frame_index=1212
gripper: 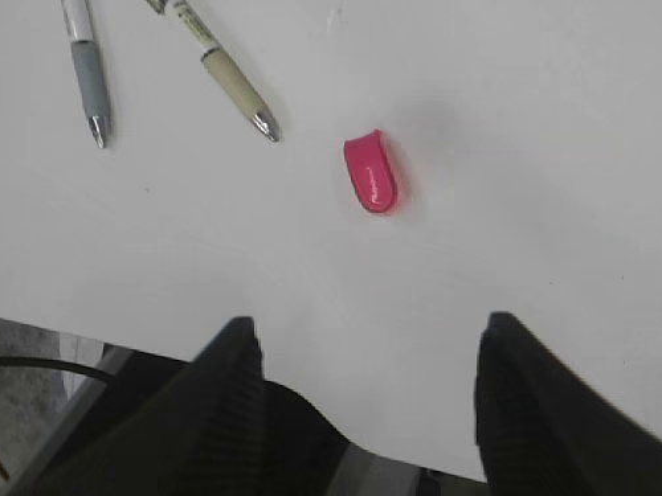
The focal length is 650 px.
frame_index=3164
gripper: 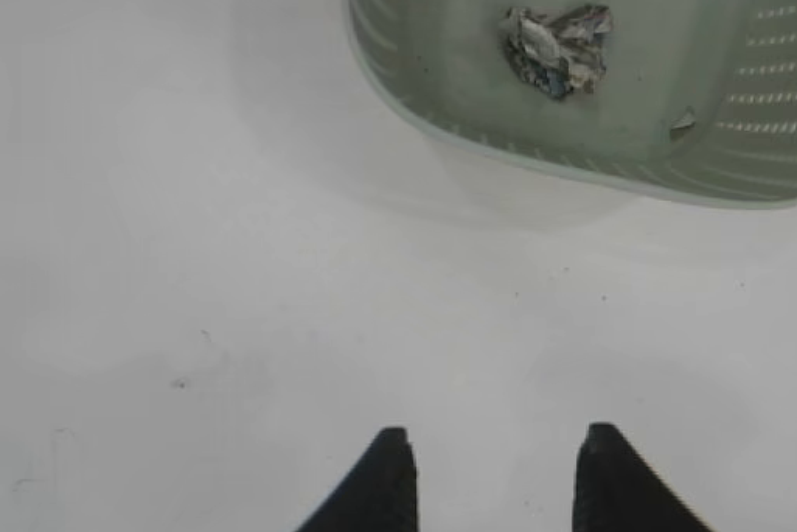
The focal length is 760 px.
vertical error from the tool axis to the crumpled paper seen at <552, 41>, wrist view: 0.044 metres up
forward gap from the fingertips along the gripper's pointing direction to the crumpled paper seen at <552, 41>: 0.152 metres
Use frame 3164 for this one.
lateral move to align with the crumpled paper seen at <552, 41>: 0.022 metres right
